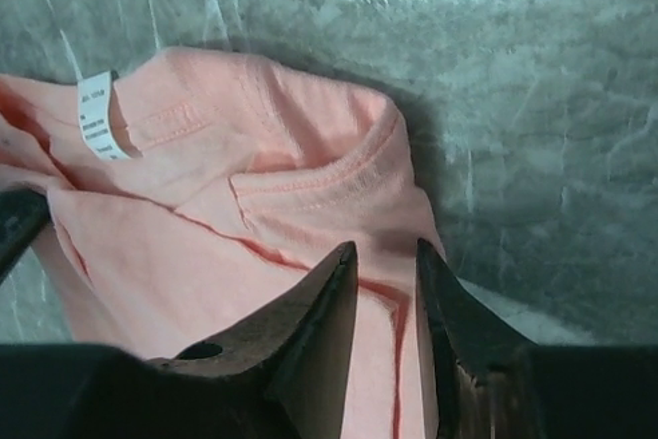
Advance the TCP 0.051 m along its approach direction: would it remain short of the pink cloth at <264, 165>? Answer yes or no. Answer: no
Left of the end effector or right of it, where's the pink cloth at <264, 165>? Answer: left
